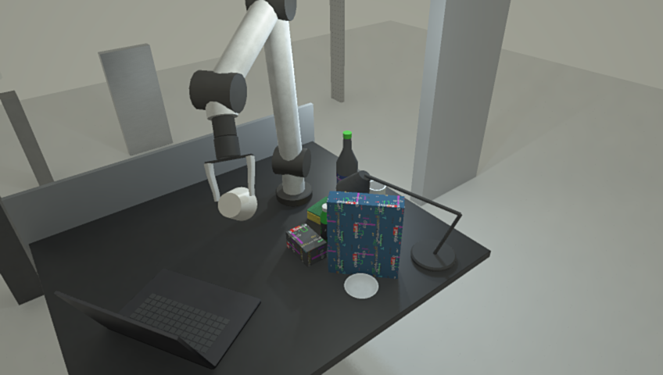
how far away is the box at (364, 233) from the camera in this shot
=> 1.25 metres
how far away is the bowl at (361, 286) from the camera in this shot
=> 1.30 metres
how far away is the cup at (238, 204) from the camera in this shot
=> 1.13 metres
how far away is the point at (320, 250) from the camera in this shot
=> 1.37 metres
